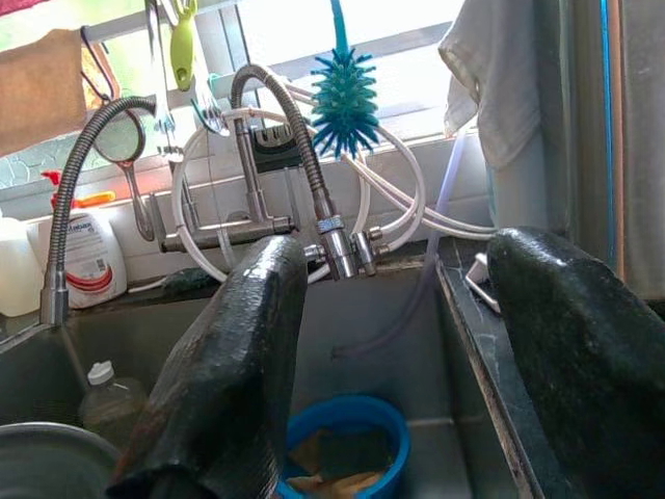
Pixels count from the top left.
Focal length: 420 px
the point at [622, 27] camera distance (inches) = 9.6
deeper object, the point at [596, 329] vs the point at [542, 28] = point at [542, 28]
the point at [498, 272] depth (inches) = 3.7
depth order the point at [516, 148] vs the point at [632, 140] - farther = point at [516, 148]
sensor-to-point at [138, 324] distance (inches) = 21.9
